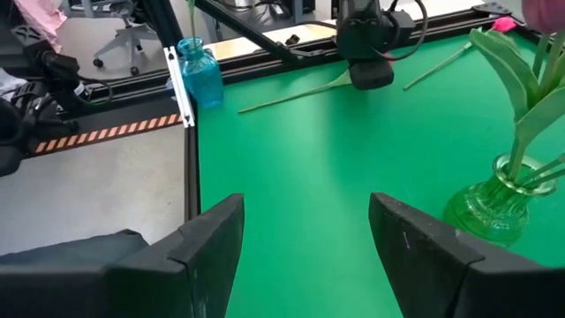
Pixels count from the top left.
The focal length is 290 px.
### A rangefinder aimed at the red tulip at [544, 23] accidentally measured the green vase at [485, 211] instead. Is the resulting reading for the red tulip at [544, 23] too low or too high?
too high

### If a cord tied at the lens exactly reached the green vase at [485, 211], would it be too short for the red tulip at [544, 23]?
no

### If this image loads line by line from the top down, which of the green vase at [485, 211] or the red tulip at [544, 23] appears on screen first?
the red tulip

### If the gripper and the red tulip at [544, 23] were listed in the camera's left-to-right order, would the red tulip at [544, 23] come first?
no

